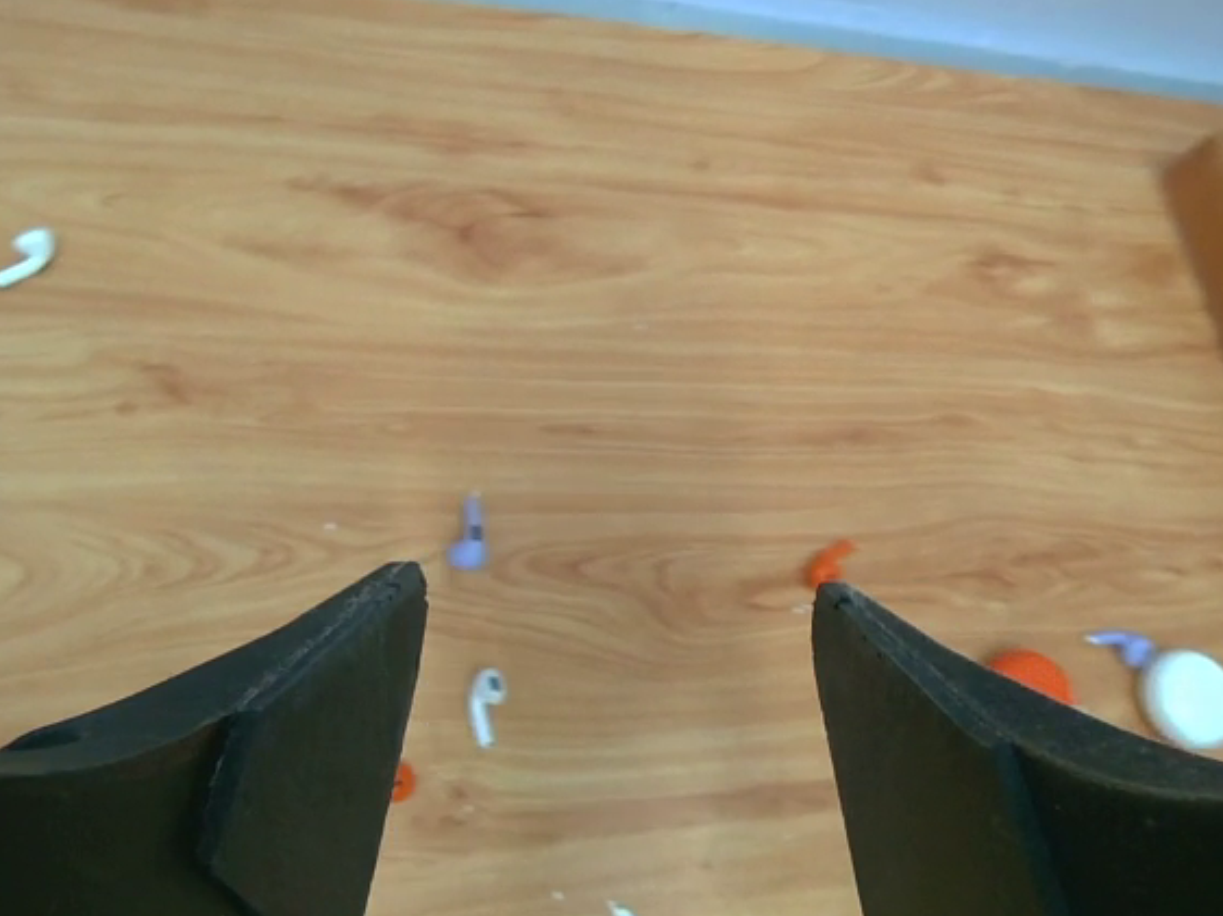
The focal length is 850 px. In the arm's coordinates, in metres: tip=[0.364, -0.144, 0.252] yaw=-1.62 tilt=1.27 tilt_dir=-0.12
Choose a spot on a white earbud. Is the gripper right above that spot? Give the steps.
White earbud: at (33, 244)
Where the gripper would land: (495, 728)
Gap right in the image ≈ -0.224 m
Gap up in the image ≈ 0.198 m
Image right, in the arm's axes = (cos(yaw), sin(yaw)) = (cos(-1.62), sin(-1.62)) = (-0.049, -0.999)
Image up, in the arm's axes = (-sin(yaw), cos(yaw)) = (0.999, -0.049)
Move = gap right · image right + gap up · image up = -0.224 · (-0.049, -0.999) + 0.198 · (0.999, -0.049) = (0.209, 0.214) m
Goal = tip + move = (0.364, -0.144) + (0.209, 0.214) = (0.573, 0.070) m
Distance to move = √(0.209² + 0.214²) = 0.299 m
Lined up (within 0.02 m)? 0.299 ≥ 0.02, so no
